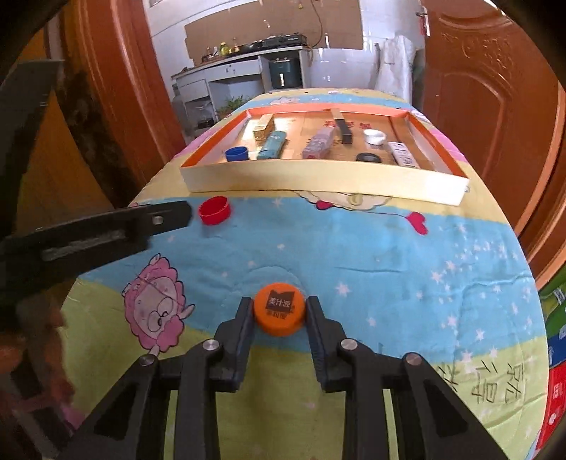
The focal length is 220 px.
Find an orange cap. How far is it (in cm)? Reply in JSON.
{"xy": [279, 313], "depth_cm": 11.2}
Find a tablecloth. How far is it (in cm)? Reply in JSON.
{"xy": [371, 247], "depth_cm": 14.8}
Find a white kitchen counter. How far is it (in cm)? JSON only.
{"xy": [229, 70], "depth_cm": 128.8}
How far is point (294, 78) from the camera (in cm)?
136.6
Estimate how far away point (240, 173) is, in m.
0.20
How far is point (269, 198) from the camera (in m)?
0.20
